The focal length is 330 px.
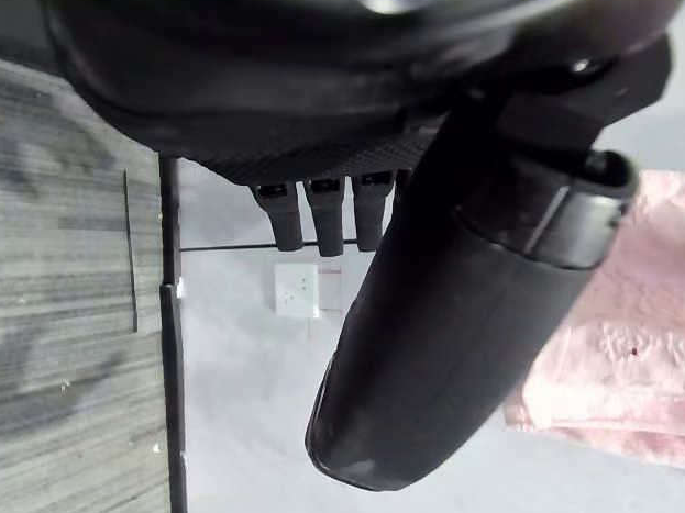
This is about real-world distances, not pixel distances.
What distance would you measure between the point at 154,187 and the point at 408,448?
2.803 feet

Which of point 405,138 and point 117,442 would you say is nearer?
point 405,138

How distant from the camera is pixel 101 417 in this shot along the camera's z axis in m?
0.691

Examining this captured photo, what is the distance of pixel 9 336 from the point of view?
579 mm

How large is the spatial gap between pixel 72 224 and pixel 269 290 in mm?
404

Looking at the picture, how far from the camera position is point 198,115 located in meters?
0.053

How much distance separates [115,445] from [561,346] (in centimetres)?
86.9

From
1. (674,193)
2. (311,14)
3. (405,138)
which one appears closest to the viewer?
(311,14)

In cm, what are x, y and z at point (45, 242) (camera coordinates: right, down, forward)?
(-53.6, -2.5, 61.9)

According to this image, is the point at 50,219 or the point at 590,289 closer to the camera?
the point at 590,289

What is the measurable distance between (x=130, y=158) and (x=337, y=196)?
2.489 feet

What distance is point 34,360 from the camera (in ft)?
1.992

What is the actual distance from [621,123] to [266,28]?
0.395 m

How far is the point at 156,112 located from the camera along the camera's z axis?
0.173 ft

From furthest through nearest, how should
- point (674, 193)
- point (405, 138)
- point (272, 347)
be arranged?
point (272, 347), point (674, 193), point (405, 138)

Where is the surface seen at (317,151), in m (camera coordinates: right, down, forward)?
(-0.005, -0.022, 0.071)

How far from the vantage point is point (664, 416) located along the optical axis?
240mm

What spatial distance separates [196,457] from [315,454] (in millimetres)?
845

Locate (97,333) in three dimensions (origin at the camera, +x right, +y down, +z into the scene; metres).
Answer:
(-0.494, 0.156, 0.682)

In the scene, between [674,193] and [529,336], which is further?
[674,193]

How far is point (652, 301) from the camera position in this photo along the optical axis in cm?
24.3

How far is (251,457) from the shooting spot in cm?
63.3

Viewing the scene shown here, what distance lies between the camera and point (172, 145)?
0.204 ft
